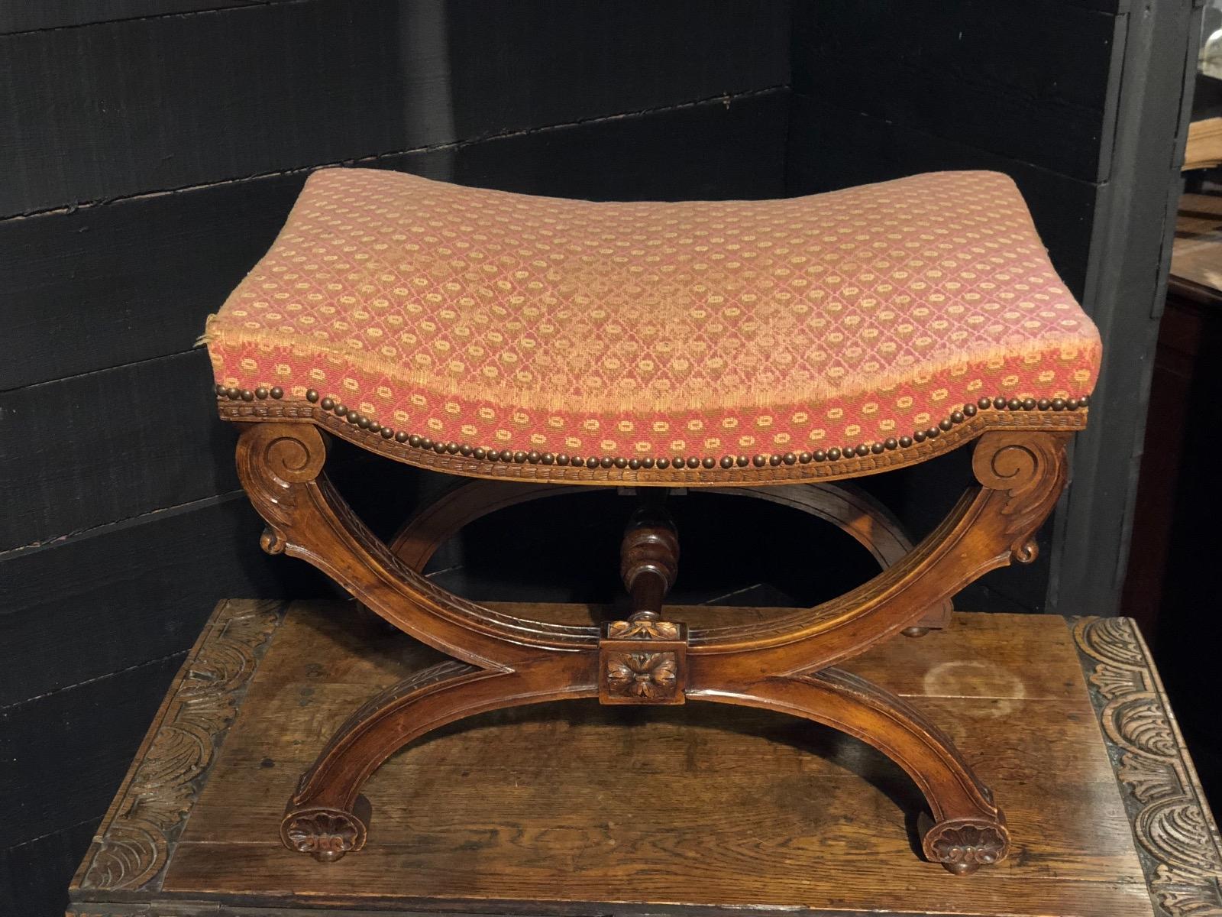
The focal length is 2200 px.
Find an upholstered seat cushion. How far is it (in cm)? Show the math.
Position in the image: (657, 315)
Edges: (217, 315), (1091, 322)
Apparent span = √((1091 − 217)² + (322 − 315)²) = 874 px
True span ≈ 58.5 cm
Distance from the camera = focal length × true span / apparent span = 2200 × 58.5 / 874 = 147.3 cm
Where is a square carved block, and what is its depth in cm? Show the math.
Position in the image: (643, 663)
Edges: (599, 675), (686, 649)
Apparent span = √((686 − 599)² + (675 − 649)²) = 91 px
True span ≈ 6.4 cm
Distance from the camera = focal length × true span / apparent span = 2200 × 6.4 / 91 = 154.7 cm
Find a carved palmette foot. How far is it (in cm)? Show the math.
Position in the image: (964, 843)
Edges: (922, 841), (1008, 843)
Apparent span = √((1008 − 922)² + (843 − 841)²) = 86 px
True span ≈ 6.2 cm
Distance from the camera = focal length × true span / apparent span = 2200 × 6.2 / 86 = 158.6 cm
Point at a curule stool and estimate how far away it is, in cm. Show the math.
Position in the image: (649, 419)
Edges: (227, 419), (1083, 426)
Apparent span = √((1083 − 227)² + (426 − 419)²) = 856 px
True span ≈ 58.3 cm
Distance from the camera = focal length × true span / apparent span = 2200 × 58.3 / 856 = 149.8 cm
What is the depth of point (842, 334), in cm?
146.1
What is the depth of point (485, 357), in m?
1.46
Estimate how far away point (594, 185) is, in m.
2.01
